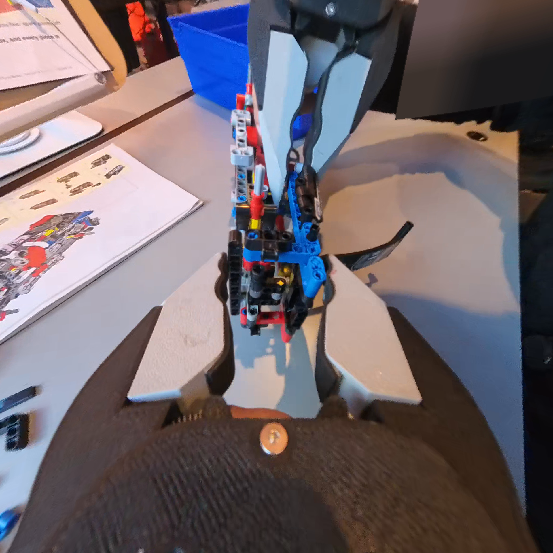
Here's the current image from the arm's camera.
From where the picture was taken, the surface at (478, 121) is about 0.303m away.
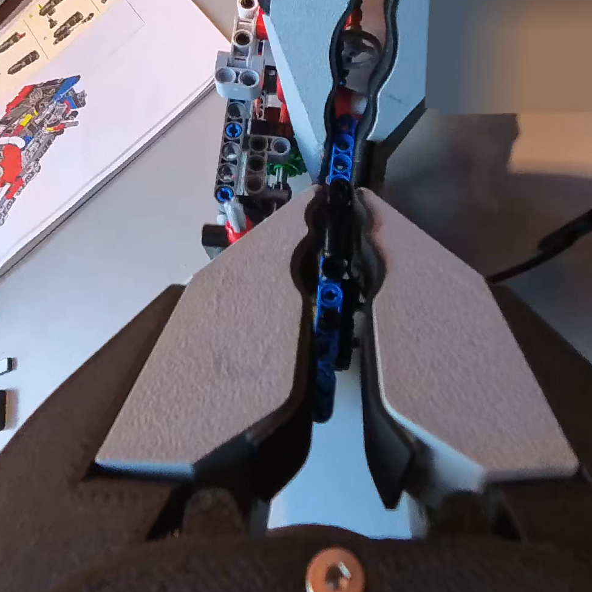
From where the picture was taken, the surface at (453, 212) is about 0.229m away.
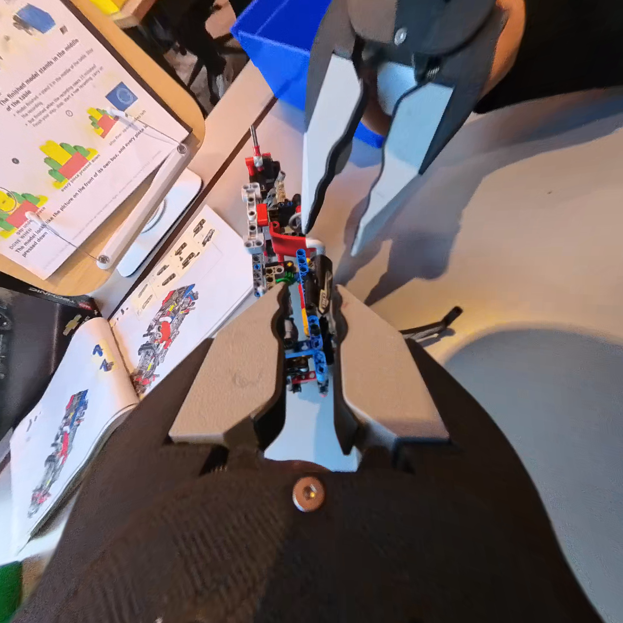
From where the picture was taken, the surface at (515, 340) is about 0.199m away.
